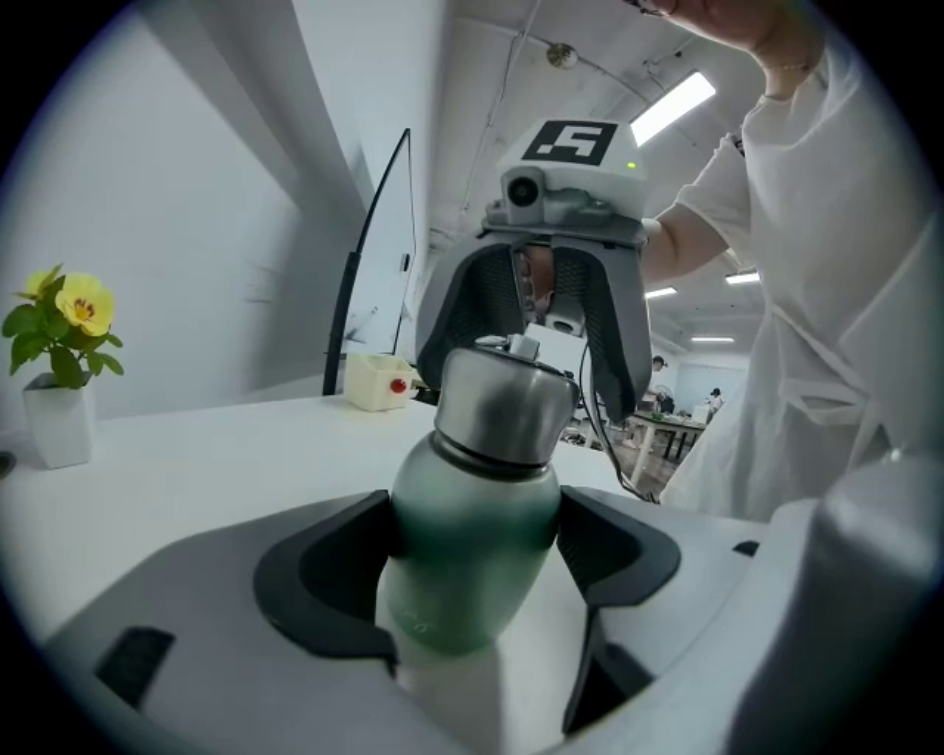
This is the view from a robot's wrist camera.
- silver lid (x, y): (x=503, y=407)
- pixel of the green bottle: (x=474, y=547)
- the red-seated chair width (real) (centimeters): red-seated chair not found
